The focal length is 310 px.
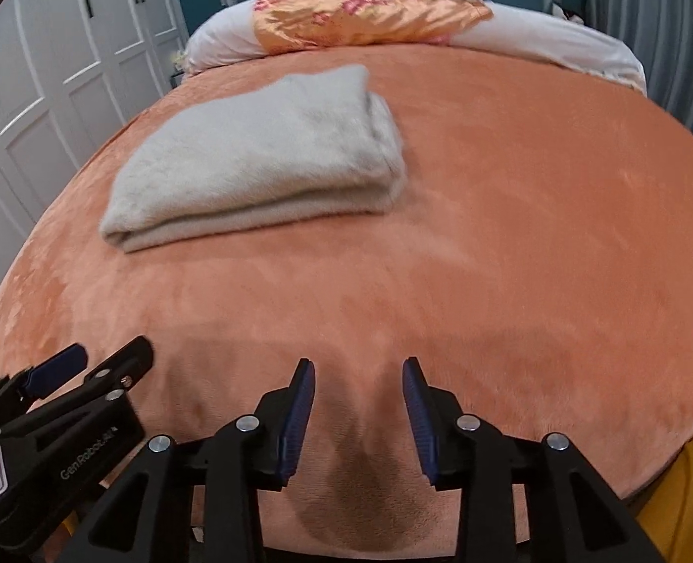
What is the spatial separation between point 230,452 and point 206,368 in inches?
3.80

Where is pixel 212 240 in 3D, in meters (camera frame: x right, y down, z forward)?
(-0.100, -0.031, 0.211)

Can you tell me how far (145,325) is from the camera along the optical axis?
170 mm

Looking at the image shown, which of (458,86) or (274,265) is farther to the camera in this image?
(458,86)

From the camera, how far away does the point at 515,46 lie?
61.0 centimetres

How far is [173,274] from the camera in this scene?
0.20 meters

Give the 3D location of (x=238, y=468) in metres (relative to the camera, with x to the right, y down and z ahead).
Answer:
(-0.026, 0.044, 0.059)

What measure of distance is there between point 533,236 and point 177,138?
0.29m

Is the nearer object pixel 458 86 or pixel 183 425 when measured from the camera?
pixel 183 425

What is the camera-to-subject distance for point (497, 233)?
0.599ft

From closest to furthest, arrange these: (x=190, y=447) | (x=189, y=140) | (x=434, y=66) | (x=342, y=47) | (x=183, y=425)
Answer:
1. (x=190, y=447)
2. (x=183, y=425)
3. (x=189, y=140)
4. (x=434, y=66)
5. (x=342, y=47)

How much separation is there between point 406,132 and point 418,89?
0.576 ft

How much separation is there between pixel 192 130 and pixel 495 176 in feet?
0.85

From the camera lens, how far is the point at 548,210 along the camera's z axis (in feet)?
0.64

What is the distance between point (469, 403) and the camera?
0.12m

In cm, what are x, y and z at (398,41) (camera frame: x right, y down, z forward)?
(14.9, -73.7, 71.0)

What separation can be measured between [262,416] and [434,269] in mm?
125

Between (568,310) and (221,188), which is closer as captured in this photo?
(568,310)

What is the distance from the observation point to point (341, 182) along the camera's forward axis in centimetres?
17.8

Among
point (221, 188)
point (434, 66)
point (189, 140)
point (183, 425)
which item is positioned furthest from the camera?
point (434, 66)

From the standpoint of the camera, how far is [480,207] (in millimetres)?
200

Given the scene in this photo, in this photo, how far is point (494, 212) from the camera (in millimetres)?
196
